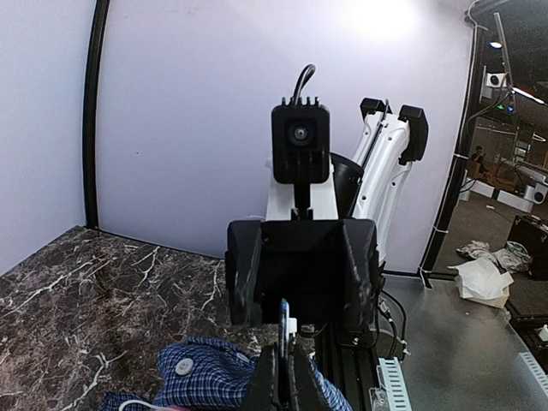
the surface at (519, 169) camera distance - 544 millimeters.
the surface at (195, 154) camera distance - 731 millimeters.
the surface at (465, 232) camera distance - 3344 millimeters.
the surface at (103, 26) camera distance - 631 millimeters.
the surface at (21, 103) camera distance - 472 millimeters.
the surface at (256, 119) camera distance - 685 millimeters.
